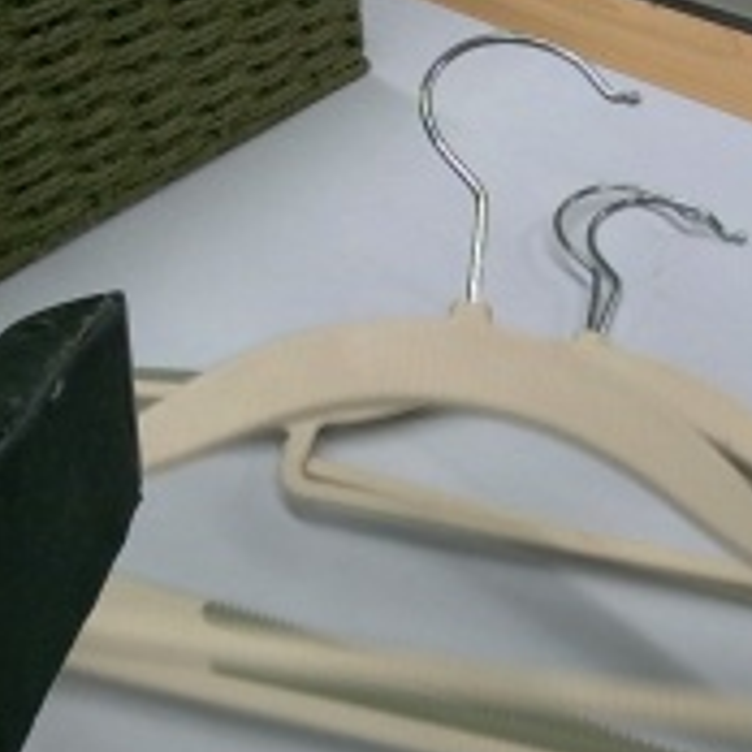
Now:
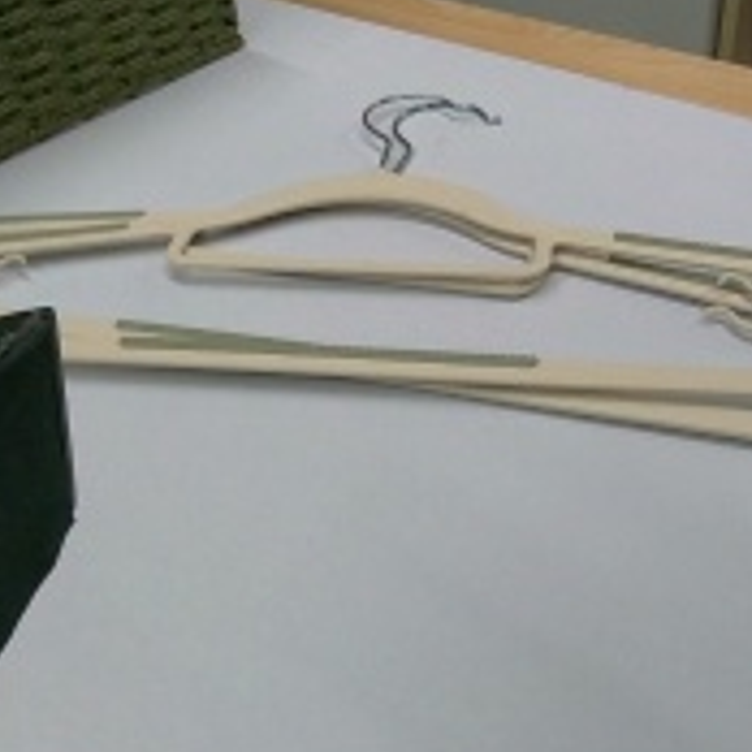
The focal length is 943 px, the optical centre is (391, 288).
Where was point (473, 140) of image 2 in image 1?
[708, 273]
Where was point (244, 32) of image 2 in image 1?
[369, 53]
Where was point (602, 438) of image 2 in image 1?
out of view
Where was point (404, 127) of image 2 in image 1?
[603, 237]
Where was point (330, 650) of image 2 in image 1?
out of view
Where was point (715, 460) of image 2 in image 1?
out of view
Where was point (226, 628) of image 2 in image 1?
out of view
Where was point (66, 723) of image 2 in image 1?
out of view
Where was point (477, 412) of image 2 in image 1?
out of view
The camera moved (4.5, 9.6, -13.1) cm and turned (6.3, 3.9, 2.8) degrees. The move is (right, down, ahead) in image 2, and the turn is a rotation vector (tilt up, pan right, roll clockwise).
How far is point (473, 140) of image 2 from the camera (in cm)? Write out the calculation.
Same point in image 1: (708, 273)
Lens distortion: small
Corrected for the turn = (708, 273) rotated by (-6.3, -3.9, -2.8) degrees = (640, 363)
Shift in y = 363 − 140 = 223 px
Pixels from centre = 363 − 288 = 75 px
Depth = (focal length × move down − pixels from centre × move ahead) ÷ shift = (943 × 9.6 − 75 × (-13.1)) ÷ 223 = (9052.8 − (-982.5)) ÷ 223 = 10035.3 ÷ 223 = 45.0 cm
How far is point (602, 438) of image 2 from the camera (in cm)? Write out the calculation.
Same point in image 1: out of view, so can't triangulate
Estimated depth ≈ 29.3 cm
